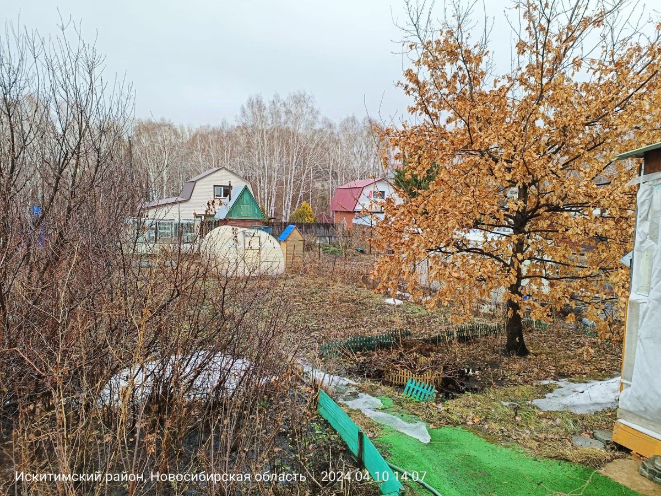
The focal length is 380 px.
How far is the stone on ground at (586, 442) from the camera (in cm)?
406.2
